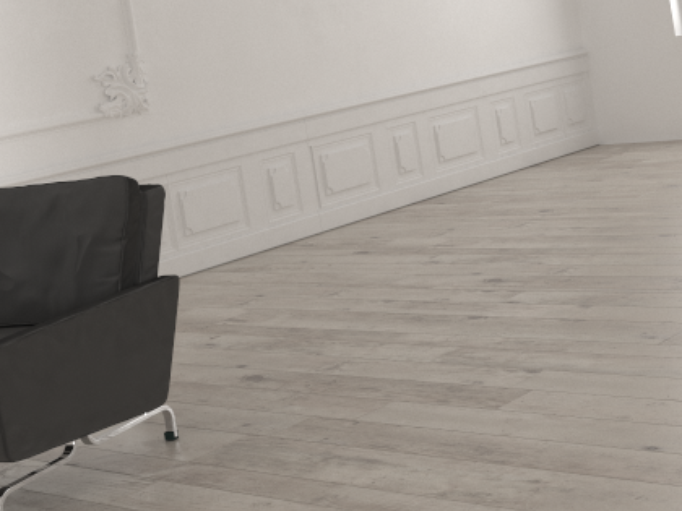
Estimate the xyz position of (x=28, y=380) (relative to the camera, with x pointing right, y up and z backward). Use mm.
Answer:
(-942, -364, -4570)

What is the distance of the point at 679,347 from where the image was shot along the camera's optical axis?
534 cm

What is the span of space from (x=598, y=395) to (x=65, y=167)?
163 inches

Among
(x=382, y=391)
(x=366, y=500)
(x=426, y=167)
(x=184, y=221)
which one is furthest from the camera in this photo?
(x=426, y=167)

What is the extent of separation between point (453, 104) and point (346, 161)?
121 cm

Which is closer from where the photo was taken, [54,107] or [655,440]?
[655,440]

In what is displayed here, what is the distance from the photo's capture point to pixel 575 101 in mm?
11599

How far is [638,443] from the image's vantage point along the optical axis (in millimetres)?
4396

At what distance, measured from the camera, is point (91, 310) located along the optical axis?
4.83m

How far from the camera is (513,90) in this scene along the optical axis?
1104 centimetres

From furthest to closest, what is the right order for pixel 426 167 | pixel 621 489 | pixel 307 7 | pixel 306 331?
1. pixel 426 167
2. pixel 307 7
3. pixel 306 331
4. pixel 621 489

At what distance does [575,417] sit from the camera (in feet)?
15.6

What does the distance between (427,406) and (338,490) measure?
789 mm

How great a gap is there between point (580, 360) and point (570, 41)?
6.61 m

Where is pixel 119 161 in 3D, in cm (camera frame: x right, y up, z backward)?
(-128, 55, -844)

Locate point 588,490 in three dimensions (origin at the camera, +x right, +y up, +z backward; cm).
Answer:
(69, -64, -409)

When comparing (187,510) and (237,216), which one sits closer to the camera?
(187,510)

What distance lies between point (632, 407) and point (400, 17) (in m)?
5.85

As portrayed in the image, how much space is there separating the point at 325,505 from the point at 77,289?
51.4 inches

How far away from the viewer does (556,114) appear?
11412 millimetres

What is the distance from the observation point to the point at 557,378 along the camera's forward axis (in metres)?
5.23

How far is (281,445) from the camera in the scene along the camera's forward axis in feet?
16.6
